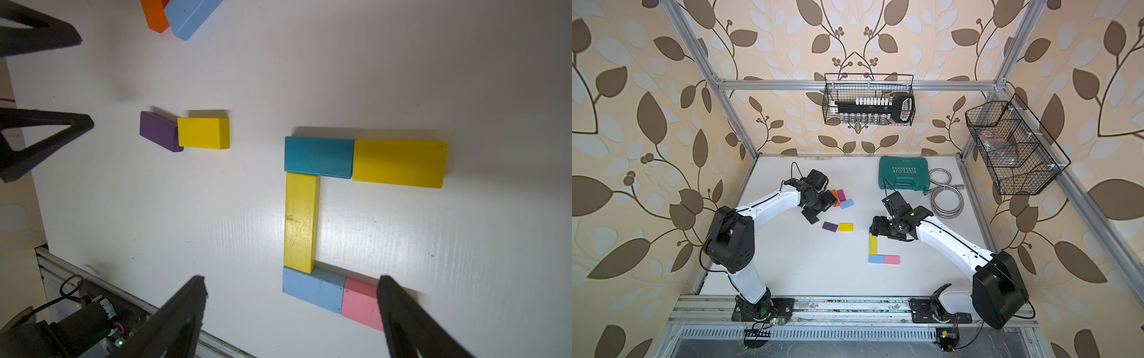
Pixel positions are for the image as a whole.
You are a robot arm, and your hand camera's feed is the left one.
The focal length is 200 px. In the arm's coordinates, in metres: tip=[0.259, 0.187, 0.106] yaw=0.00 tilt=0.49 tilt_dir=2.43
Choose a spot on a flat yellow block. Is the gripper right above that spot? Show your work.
Flat yellow block: pixel (400, 163)
Going straight down, the gripper lands at: (329, 219)
Offset right in the image ≈ 0.053 m
Offset up in the image ≈ 0.051 m
Image right, in the arm's axes = (cos(yaw), sin(yaw)) = (cos(0.00), sin(0.00)) = (1.000, 0.000)
Image up, in the arm's axes = (-sin(yaw), cos(yaw)) = (0.000, 1.000)
Move = offset right × image right + offset up × image up = 0.053 × (1.000, 0.000) + 0.051 × (0.000, 1.000) = (0.053, 0.051) m
New position = tip + move = (0.259, 0.187) + (0.053, 0.051) = (0.312, 0.238) m
Distance to move = √(0.053² + 0.051²) = 0.074 m
Lined up (within 0.02 m)? 0.074 ≥ 0.02, so no
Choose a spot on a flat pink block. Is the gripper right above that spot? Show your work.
Flat pink block: pixel (359, 302)
Going straight down, the gripper lands at: (329, 219)
Offset right in the image ≈ 0.031 m
Offset up in the image ≈ -0.061 m
Image right, in the arm's axes = (cos(yaw), sin(yaw)) = (cos(0.00), sin(0.00)) = (1.000, 0.000)
Image up, in the arm's axes = (-sin(yaw), cos(yaw)) = (0.000, 1.000)
Move = offset right × image right + offset up × image up = 0.031 × (1.000, 0.000) + (-0.061) × (0.000, 1.000) = (0.031, -0.061) m
New position = tip + move = (0.259, 0.187) + (0.031, -0.061) = (0.290, 0.126) m
Distance to move = √(0.031² + (-0.061)²) = 0.068 m
Lined up (within 0.02 m)? 0.068 ≥ 0.02, so no
